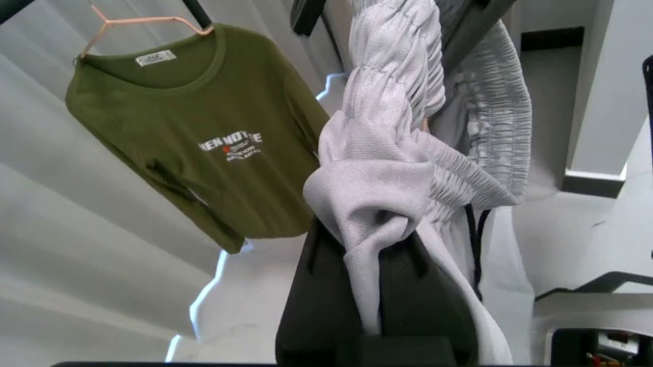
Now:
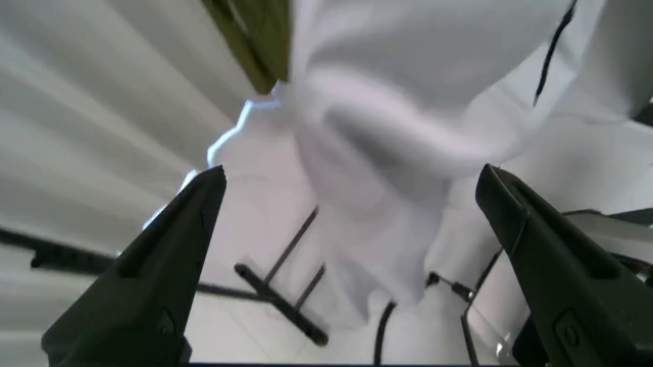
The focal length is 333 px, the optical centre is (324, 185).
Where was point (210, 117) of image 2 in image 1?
[189, 277]
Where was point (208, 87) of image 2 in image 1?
[182, 248]
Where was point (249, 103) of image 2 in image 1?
[224, 252]
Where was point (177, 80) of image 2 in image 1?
[151, 251]
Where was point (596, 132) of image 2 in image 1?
[537, 206]
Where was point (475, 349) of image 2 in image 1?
out of view
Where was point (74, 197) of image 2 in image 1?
out of view
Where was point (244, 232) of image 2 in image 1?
out of view
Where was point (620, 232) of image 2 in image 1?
[592, 306]
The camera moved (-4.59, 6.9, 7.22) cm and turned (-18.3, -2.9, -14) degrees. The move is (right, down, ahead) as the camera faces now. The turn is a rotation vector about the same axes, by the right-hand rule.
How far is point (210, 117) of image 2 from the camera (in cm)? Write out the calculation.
Match in image 1: (189, 277)
Lens distortion: small
Corrected for the turn = (189, 277) rotated by (18.3, 2.9, 14) degrees = (206, 137)
Shift in y = 137 - 117 = 20 px
Pixels from centre = 137 - 185 = -48 px
Depth = (focal length · move down - pixels from centre · move ahead) / shift = (333 · 6.9 - (-48) · 7.22) / 20 = (2297.7 - (-346.56)) / 20 = 2644.26 / 20 = 132.2 cm
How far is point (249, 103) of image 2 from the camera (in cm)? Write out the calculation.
Match in image 1: (224, 252)
Lens distortion: small
Corrected for the turn = (224, 252) rotated by (18.3, 2.9, 14) degrees = (242, 122)
Shift in y = 122 - 103 = 19 px
Pixels from centre = 122 - 185 = -63 px
Depth = (focal length · move down - pixels from centre · move ahead) / shift = (333 · 6.9 - (-63) · 7.22) / 19 = (2297.7 - (-454.86)) / 19 = 2752.56 / 19 = 144.9 cm
